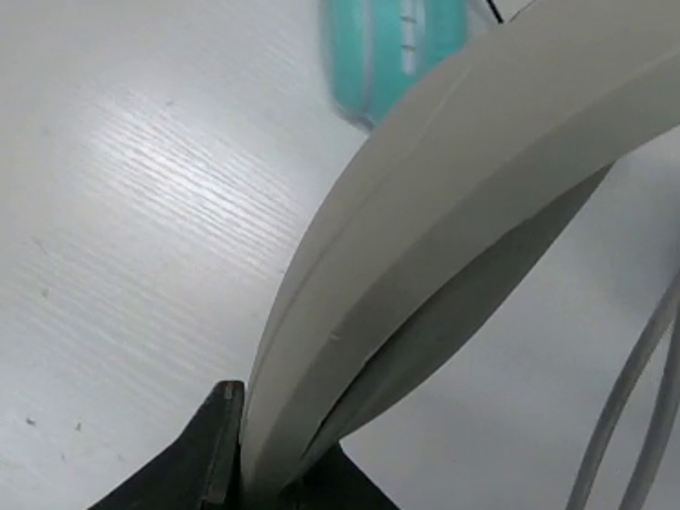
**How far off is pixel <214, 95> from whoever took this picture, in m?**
approx. 0.364 metres

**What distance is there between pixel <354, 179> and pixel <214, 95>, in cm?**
approx. 28.8 centimetres

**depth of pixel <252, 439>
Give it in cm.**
approx. 9.2 centimetres

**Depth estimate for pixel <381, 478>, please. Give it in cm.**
approx. 36.8 centimetres

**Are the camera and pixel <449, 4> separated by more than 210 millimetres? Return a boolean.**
true

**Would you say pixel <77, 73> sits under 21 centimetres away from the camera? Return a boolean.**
false

